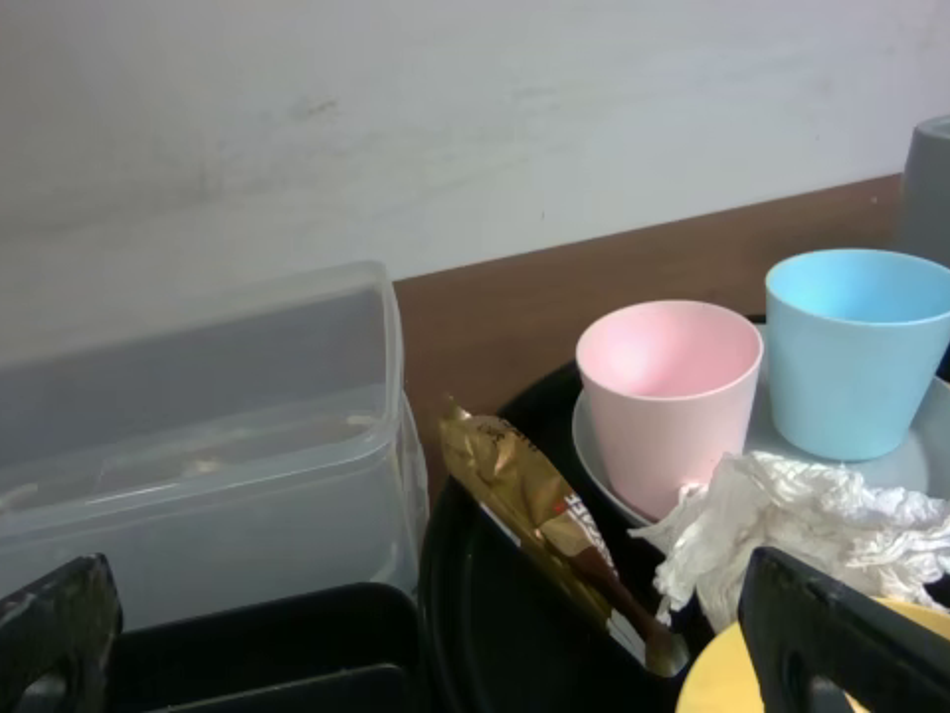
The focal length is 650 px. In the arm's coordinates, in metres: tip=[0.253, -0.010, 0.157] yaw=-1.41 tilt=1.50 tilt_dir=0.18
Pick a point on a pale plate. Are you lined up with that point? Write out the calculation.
Pale plate: pixel (941, 464)
Spot straight below the gripper: below the image
Offset right in the image ≈ 0.208 m
Offset up in the image ≈ 0.166 m
Image right, in the arm's axes = (cos(yaw), sin(yaw)) = (cos(-1.41), sin(-1.41)) = (0.160, -0.987)
Image up, in the arm's axes = (-sin(yaw), cos(yaw)) = (0.987, 0.160)
Move = offset right · image right + offset up · image up = 0.208 · (0.160, -0.987) + 0.166 · (0.987, 0.160) = (0.197, -0.179) m
New position = tip + move = (0.253, -0.010) + (0.197, -0.179) = (0.450, -0.189) m
Length of the move = √(0.197² + (-0.179)²) = 0.266 m
Lined up (within 0.02 m)? 0.266 ≥ 0.02, so no
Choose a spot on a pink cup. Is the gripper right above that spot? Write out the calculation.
Pink cup: pixel (667, 355)
Spot straight below the gripper: below the image
Offset right in the image ≈ 0.093 m
Offset up in the image ≈ 0.201 m
Image right, in the arm's axes = (cos(yaw), sin(yaw)) = (cos(-1.41), sin(-1.41)) = (0.160, -0.987)
Image up, in the arm's axes = (-sin(yaw), cos(yaw)) = (0.987, 0.160)
Move = offset right · image right + offset up · image up = 0.093 · (0.160, -0.987) + 0.201 · (0.987, 0.160) = (0.213, -0.060) m
New position = tip + move = (0.253, -0.010) + (0.213, -0.060) = (0.466, -0.070) m
Length of the move = √(0.213² + (-0.060)²) = 0.221 m
Lined up (within 0.02 m)? 0.221 ≥ 0.02, so no
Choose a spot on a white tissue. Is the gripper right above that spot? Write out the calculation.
White tissue: pixel (889, 537)
Spot straight below the gripper: below the image
Offset right in the image ≈ 0.137 m
Offset up in the image ≈ 0.094 m
Image right, in the arm's axes = (cos(yaw), sin(yaw)) = (cos(-1.41), sin(-1.41)) = (0.160, -0.987)
Image up, in the arm's axes = (-sin(yaw), cos(yaw)) = (0.987, 0.160)
Move = offset right · image right + offset up · image up = 0.137 · (0.160, -0.987) + 0.094 · (0.987, 0.160) = (0.115, -0.120) m
New position = tip + move = (0.253, -0.010) + (0.115, -0.120) = (0.368, -0.130) m
Length of the move = √(0.115² + (-0.120)²) = 0.166 m
Lined up (within 0.02 m)? 0.166 ≥ 0.02, so no
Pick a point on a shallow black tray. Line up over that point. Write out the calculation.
Shallow black tray: pixel (523, 656)
Spot straight below the gripper: below the image
Offset right in the image ≈ 0.005 m
Offset up in the image ≈ 0.101 m
Image right, in the arm's axes = (cos(yaw), sin(yaw)) = (cos(-1.41), sin(-1.41)) = (0.160, -0.987)
Image up, in the arm's axes = (-sin(yaw), cos(yaw)) = (0.987, 0.160)
Move = offset right · image right + offset up · image up = 0.005 · (0.160, -0.987) + 0.101 · (0.987, 0.160) = (0.100, 0.011) m
New position = tip + move = (0.253, -0.010) + (0.100, 0.011) = (0.353, 0.001) m
Length of the move = √(0.100² + 0.011²) = 0.101 m
Already lined up (within 0.02 m)? 0.101 ≥ 0.02, so no
